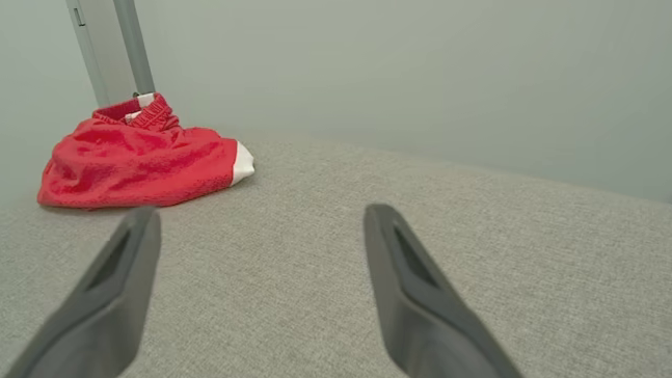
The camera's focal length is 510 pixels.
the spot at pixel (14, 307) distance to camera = 0.323 m
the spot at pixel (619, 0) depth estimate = 0.582 m
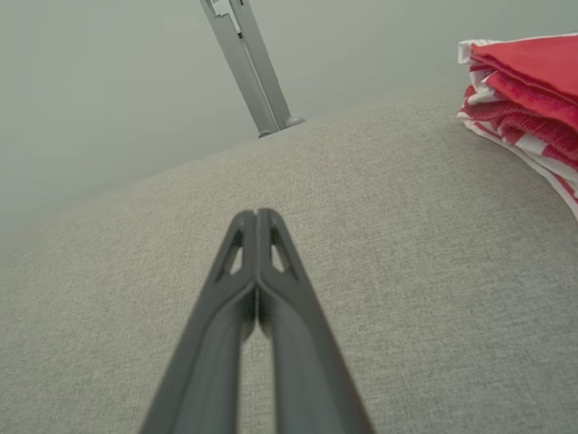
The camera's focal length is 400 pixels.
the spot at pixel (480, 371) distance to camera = 0.187 m
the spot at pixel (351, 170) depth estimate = 0.328 m
